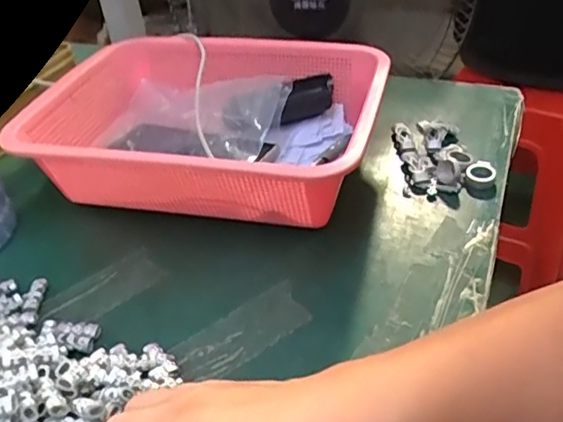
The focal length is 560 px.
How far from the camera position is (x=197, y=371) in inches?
14.53

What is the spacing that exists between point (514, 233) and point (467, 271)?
0.852 m

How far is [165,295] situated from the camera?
0.433m

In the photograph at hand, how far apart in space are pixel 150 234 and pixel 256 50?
217 millimetres

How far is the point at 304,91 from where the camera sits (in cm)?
55.0

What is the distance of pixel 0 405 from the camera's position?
312 millimetres

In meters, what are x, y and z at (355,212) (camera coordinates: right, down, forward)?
(0.064, 0.001, 0.484)

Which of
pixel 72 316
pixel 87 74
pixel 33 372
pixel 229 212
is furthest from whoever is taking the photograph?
pixel 87 74

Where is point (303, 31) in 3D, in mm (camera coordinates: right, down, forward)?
(26, -217, 678)

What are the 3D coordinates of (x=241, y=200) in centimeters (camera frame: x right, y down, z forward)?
(-3.1, -0.8, 44.6)

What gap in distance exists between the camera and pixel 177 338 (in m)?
0.394

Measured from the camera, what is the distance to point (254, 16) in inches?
27.20

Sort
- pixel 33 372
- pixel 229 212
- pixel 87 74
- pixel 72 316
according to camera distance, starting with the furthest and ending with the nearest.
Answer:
pixel 87 74 > pixel 229 212 > pixel 72 316 > pixel 33 372

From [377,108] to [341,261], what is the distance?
0.397 feet

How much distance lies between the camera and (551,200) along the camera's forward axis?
115.3cm

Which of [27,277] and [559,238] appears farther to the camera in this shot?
[559,238]

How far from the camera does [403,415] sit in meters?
0.252

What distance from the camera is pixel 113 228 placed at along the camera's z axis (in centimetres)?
49.5

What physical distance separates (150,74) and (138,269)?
244 mm

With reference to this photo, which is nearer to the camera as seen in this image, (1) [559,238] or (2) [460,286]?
(2) [460,286]

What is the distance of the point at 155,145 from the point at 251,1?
27.5cm

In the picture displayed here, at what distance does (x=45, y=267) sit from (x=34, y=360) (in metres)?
0.138

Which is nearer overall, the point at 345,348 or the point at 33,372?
the point at 33,372
